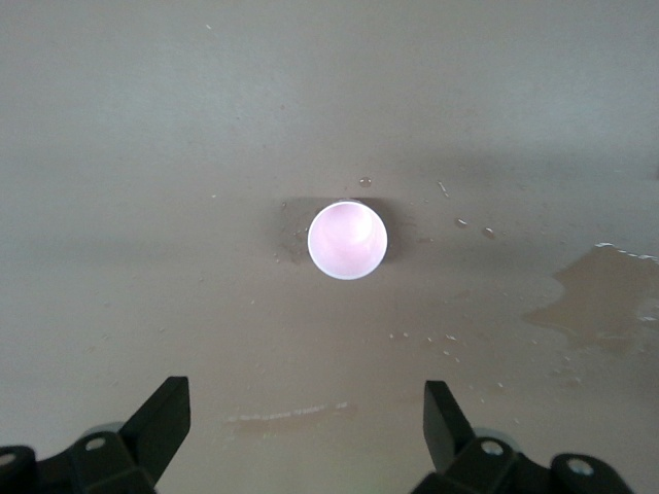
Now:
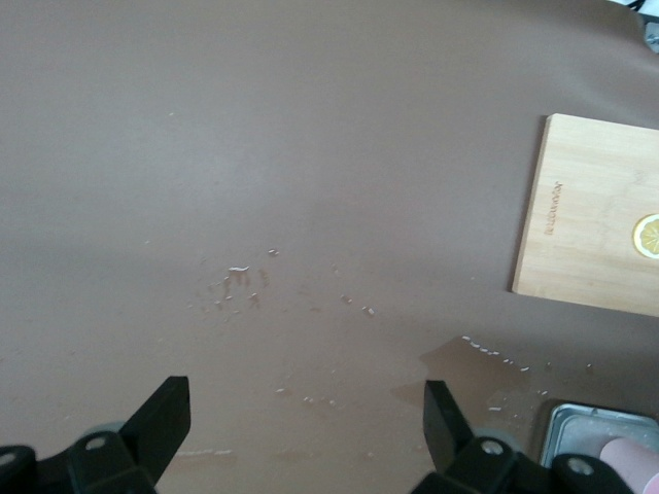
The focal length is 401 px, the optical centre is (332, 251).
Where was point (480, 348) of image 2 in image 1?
[627, 254]
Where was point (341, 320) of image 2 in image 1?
[456, 248]
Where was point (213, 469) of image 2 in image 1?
[334, 422]
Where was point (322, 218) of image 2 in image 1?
[420, 128]
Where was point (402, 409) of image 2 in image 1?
[535, 334]
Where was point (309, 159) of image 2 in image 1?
[394, 52]
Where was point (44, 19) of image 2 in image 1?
out of view
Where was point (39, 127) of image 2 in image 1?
[55, 77]
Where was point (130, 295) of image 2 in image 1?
[208, 260]
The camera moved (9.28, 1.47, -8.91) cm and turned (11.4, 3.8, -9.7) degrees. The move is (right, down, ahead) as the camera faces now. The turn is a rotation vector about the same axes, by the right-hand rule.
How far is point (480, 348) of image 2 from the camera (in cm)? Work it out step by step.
Match in image 1: (627, 254)
Lens distortion: small
Corrected for the turn = (627, 254) rotated by (-11.4, -3.8, 9.7) degrees = (586, 380)
Shift in x = 586 - 480 = 106 px
Pixels from centre = 586 - 332 = 254 px
Depth = (focal length * move right - pixels from centre * move ahead) / shift = (401 * 9.28 - 254 * (-8.91)) / 106 = (3721.28 - (-2263.14)) / 106 = 5984.42 / 106 = 56.5 cm
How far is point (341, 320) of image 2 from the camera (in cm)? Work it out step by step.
Match in image 1: (456, 248)
Lens distortion: small
Corrected for the turn = (456, 248) rotated by (-11.4, -3.8, 9.7) degrees = (422, 347)
Shift in x = 422 - 341 = 81 px
Pixels from centre = 422 - 332 = 90 px
Depth = (focal length * move right - pixels from centre * move ahead) / shift = (401 * 9.28 - 90 * (-8.91)) / 81 = (3721.28 - (-801.9)) / 81 = 4523.18 / 81 = 55.8 cm
